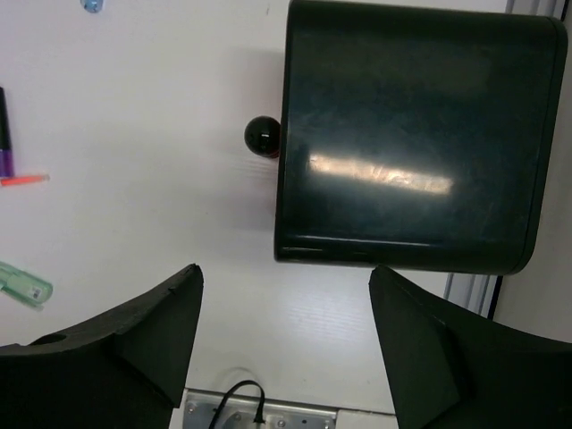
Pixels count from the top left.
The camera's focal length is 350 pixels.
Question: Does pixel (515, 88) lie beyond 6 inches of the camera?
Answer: Yes.

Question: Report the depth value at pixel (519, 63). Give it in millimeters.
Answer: Its depth is about 236 millimeters.

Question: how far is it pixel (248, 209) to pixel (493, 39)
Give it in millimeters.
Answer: Straight line: 295 millimeters.

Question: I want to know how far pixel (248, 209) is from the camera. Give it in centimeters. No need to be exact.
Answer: Maybe 43 centimeters.

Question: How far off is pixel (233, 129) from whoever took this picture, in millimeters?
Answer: Roughly 416 millimeters.

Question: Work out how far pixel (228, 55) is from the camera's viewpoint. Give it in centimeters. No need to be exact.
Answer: It's 40 centimeters away.

